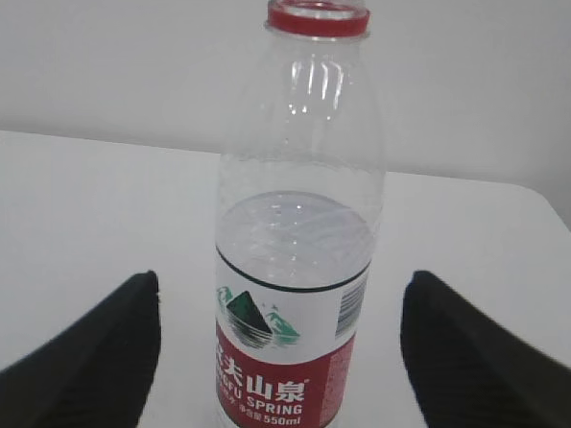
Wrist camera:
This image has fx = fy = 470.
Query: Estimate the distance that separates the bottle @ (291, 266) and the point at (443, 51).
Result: 358 mm
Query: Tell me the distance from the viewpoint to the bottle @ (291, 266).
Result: 166 mm
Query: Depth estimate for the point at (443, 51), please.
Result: 442 mm
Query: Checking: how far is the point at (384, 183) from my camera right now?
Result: 485 mm
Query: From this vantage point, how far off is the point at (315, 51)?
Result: 137 mm
